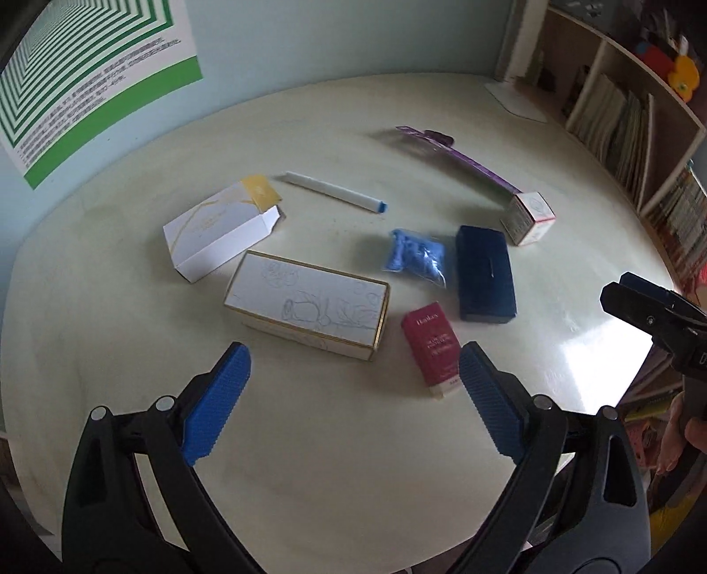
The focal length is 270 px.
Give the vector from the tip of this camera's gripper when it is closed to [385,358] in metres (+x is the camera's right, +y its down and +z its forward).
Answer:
(0.024, 0.030, 0.079)

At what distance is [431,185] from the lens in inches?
11.70

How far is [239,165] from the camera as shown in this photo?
0.316m

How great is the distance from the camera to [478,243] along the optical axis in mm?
234

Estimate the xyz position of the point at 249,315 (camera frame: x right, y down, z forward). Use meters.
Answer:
(-0.073, 0.027, 0.179)

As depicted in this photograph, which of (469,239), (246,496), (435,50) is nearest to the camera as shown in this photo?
(246,496)

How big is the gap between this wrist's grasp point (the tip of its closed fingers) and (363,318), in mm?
45

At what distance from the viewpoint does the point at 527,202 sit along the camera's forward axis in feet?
0.760

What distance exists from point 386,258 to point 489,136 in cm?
30.3

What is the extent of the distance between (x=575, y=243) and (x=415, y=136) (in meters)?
0.254

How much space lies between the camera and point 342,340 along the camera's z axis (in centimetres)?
17.0

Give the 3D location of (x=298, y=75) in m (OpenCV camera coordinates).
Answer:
(-0.108, -0.388, 0.410)

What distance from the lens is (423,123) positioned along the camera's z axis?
0.364 metres

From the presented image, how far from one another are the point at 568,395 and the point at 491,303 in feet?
0.438

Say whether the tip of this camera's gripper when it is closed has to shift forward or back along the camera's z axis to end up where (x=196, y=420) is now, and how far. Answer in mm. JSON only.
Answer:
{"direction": "back", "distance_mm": 67}

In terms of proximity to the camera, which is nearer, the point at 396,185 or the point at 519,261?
the point at 519,261

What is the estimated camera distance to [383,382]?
0.201m

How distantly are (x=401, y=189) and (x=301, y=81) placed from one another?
13.71 inches

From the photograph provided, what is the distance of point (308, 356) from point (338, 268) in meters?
0.083

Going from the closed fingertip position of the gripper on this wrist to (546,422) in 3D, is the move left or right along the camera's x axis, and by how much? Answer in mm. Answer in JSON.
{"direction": "right", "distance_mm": 56}

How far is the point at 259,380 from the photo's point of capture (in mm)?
199

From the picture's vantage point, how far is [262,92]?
0.413m

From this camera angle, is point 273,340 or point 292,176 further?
point 292,176

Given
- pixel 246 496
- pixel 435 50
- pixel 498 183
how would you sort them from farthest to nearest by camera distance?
pixel 435 50 > pixel 498 183 > pixel 246 496

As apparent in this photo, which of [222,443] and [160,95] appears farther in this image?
[160,95]

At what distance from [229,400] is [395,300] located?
0.554 feet

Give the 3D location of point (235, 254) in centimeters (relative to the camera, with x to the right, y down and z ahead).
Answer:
(-11.7, -2.2, 24.9)
